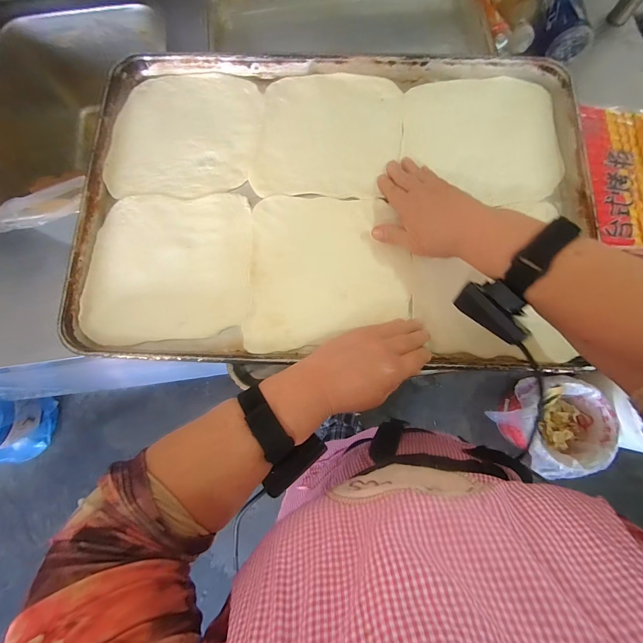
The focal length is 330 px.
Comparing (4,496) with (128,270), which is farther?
(4,496)

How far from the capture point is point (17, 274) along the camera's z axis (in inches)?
33.69

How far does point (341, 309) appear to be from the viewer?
0.382 metres

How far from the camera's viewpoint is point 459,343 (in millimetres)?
372

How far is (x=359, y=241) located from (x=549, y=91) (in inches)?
13.09

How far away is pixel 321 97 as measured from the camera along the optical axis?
44.0cm

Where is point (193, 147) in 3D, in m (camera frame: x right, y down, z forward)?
(-0.168, -0.229, 0.429)

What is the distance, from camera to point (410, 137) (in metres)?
0.427

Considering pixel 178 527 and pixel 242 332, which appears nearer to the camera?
pixel 178 527

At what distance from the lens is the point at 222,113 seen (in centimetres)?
44.0

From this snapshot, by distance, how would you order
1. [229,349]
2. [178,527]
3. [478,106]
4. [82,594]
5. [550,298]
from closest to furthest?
[82,594]
[178,527]
[550,298]
[229,349]
[478,106]

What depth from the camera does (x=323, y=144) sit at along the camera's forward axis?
1.414 ft

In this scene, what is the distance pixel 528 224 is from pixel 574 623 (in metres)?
0.263

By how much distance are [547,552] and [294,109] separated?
1.687 ft

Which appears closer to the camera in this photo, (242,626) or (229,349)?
(242,626)

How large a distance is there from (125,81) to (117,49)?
0.588ft

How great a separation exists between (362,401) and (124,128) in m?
0.459

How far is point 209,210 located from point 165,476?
1.001 ft

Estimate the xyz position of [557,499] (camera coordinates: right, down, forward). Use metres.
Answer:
(0.165, 0.125, 0.228)

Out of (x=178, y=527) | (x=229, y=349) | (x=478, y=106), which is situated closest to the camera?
(x=178, y=527)

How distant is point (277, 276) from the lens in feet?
1.281

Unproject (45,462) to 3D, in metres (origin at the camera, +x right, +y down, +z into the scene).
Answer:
(-1.131, 0.576, 1.336)

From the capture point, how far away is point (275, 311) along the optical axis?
0.382 meters
